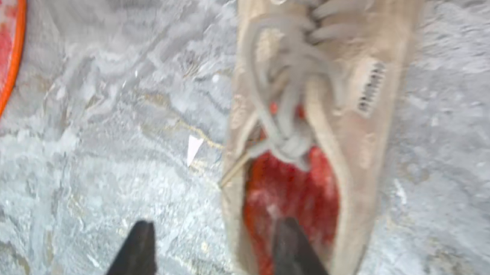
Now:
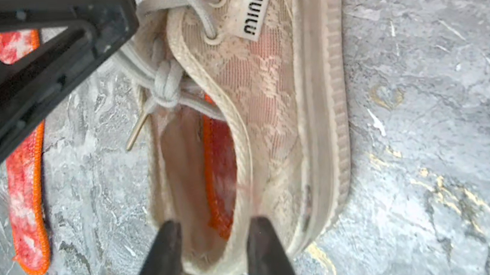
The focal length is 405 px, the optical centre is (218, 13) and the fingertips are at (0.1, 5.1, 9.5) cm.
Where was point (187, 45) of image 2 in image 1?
[322, 113]
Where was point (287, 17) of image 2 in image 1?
[386, 100]
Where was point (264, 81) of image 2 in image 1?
[363, 154]
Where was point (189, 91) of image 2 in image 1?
[309, 154]
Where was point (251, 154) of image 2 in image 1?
[348, 219]
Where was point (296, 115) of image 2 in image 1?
[372, 185]
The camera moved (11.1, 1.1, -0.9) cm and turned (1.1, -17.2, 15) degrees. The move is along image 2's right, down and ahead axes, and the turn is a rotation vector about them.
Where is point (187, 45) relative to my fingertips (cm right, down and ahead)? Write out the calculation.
Match in image 1: (322, 113)
Lens distortion: small
Without the rotation = (322, 113) rotated by (-1.1, 17.2, -15) degrees = (495, 84)
Disparity in x = 495 - 187 = 308 px
Pixels from centre = 495 - 218 = 277 px
Depth = (focal length × move right - pixels from centre × move ahead) / disparity = (405 × 11.1 - 277 × (-0.9)) / 308 = (4495.5 - (-249.3)) / 308 = 4744.8 / 308 = 15.4 cm
Right of the camera = (x - centre x) × depth / focal length = (187 - 218) × 15.4 / 405 = -1.2 cm
Down from the camera = (y - centre y) × depth / focal length = (45 - 13) × 15.4 / 405 = 1.2 cm
From the fingertips = (right, down, depth) - fingertips = (-1.2, 1.2, 15.4) - (0.1, 5.1, 9.5) = (-1.3, -3.9, 5.9) cm
Between the fingers? no
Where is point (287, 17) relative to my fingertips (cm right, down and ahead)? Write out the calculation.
Match in image 1: (386, 100)
Lens distortion: small
Without the rotation = (386, 100) rotated by (-1.1, 17.2, -15) degrees = (578, 53)
Disparity in x = 578 - 287 = 291 px
Pixels from centre = 578 - 218 = 360 px
Depth = (focal length × move right - pixels from centre × move ahead) / disparity = (405 × 11.1 - 360 × (-0.9)) / 291 = (4495.5 - (-324)) / 291 = 4819.5 / 291 = 16.6 cm
Right of the camera = (x - centre x) × depth / focal length = (287 - 218) × 16.6 / 405 = 2.8 cm
Down from the camera = (y - centre y) × depth / focal length = (17 - 13) × 16.6 / 405 = 0.2 cm
From the fingertips = (right, down, depth) - fingertips = (2.8, 0.2, 16.6) - (0.1, 5.1, 9.5) = (2.7, -4.9, 7.1) cm
Between the fingers? no
